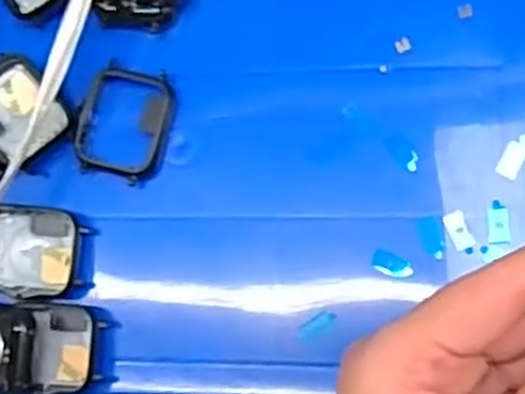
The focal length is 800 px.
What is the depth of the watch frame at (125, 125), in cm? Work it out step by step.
Edge pixels: (139, 71), (108, 174)
Real size ~ 4.6 cm
Apparent size = sqrt((139 - 108)**2 + (174 - 71)**2) = 108 px
Distance from the camera = focal length * real size / apparent size = 800 * 4.6 / 108 = 34.1 cm
